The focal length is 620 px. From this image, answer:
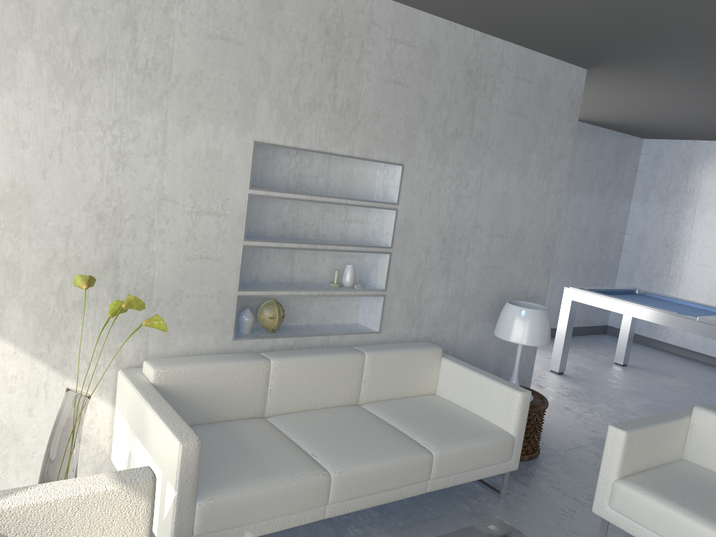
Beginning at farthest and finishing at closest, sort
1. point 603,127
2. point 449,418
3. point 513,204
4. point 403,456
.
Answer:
1. point 603,127
2. point 513,204
3. point 449,418
4. point 403,456

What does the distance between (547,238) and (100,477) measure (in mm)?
3393

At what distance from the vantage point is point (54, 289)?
2572 millimetres

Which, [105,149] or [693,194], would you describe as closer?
[105,149]

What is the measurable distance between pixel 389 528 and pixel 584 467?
1.57 meters

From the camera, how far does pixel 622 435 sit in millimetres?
2820

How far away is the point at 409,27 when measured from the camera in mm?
3344

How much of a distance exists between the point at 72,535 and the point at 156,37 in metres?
1.93

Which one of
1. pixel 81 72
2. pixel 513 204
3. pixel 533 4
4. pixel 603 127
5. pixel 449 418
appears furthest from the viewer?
pixel 603 127

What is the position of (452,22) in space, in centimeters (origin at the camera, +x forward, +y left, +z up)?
(350, -53, 139)

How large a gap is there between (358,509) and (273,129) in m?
1.79

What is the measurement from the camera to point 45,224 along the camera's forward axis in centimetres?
251

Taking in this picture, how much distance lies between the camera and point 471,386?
11.3 ft

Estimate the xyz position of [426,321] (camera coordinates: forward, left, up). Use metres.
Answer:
(3.85, -0.43, -0.33)

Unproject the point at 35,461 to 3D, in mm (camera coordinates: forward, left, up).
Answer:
(2663, 1386, -830)

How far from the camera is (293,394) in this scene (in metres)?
3.08

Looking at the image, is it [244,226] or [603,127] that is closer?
[244,226]

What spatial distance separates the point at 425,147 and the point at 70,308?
205cm

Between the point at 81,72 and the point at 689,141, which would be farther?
the point at 689,141

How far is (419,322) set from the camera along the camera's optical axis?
3.81 metres

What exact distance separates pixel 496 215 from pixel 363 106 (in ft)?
4.12

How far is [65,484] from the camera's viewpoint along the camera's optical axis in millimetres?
1781

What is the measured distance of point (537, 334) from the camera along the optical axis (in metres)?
3.71
